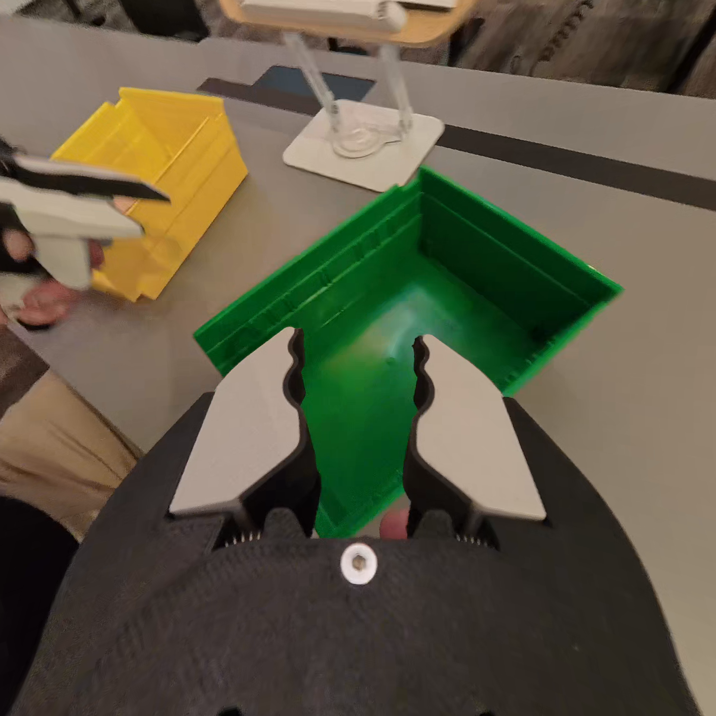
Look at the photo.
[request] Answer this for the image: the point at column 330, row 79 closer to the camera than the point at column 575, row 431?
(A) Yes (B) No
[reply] (B)
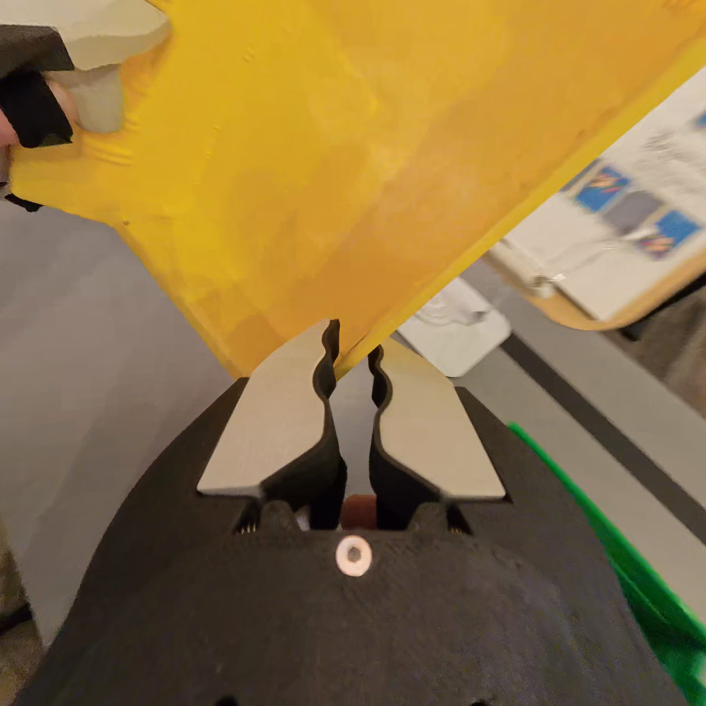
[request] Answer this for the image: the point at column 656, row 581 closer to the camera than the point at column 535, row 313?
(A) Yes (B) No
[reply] (A)
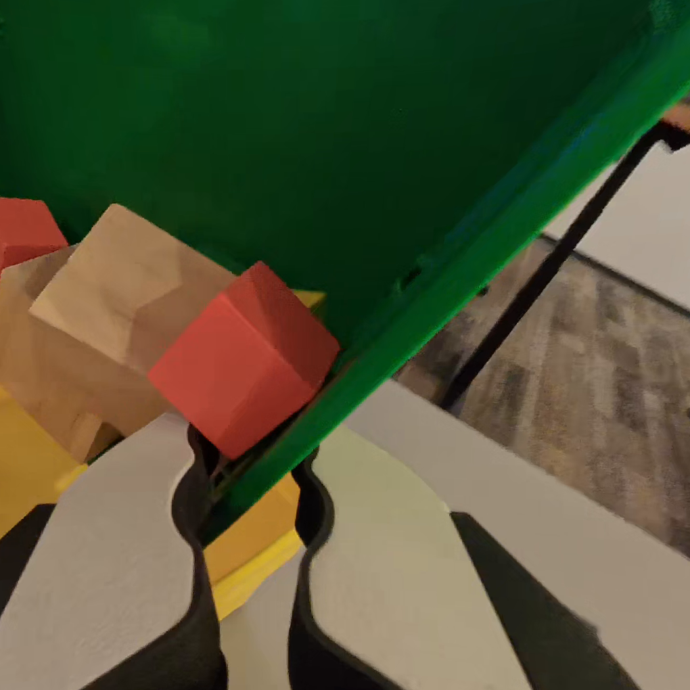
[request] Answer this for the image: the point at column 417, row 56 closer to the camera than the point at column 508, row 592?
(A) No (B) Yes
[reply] (A)
